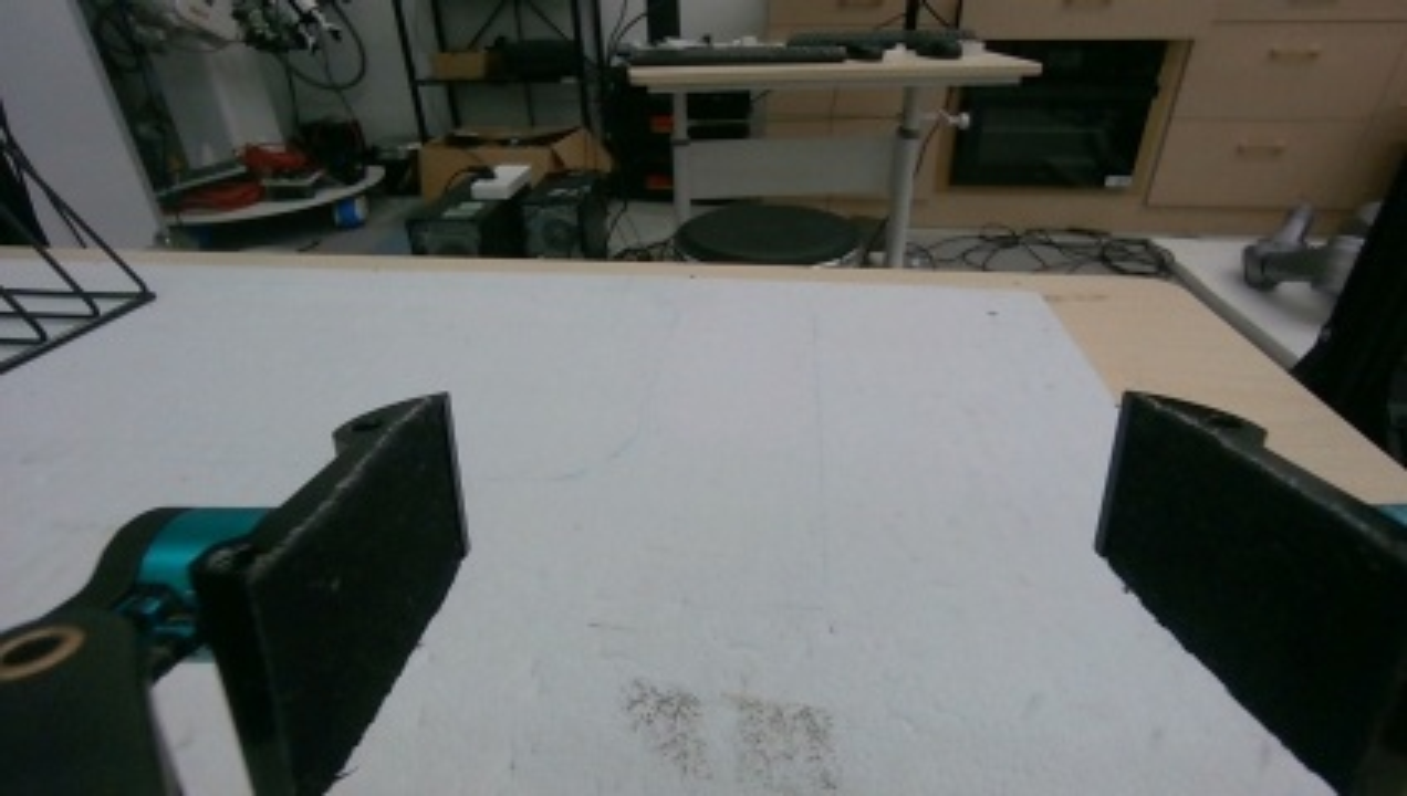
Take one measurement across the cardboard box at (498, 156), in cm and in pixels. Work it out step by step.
Real size ≈ 64.7 cm
Endpoints: (422, 167), (600, 143)
Size in pixels = √((600 − 422)² + (167 − 143)²) = 180 px
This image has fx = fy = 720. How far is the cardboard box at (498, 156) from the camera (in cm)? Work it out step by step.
Distance from the camera = focal length × real size ÷ size in pixels = 720 × 64.7 ÷ 180 = 258.8 cm
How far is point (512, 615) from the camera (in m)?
0.204
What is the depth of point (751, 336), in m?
0.362
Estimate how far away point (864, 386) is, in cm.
31.7
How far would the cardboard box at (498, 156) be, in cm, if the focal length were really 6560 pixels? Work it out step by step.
Distance from the camera = focal length × real size ÷ size in pixels = 6560 × 64.7 ÷ 180 = 2358.0 cm
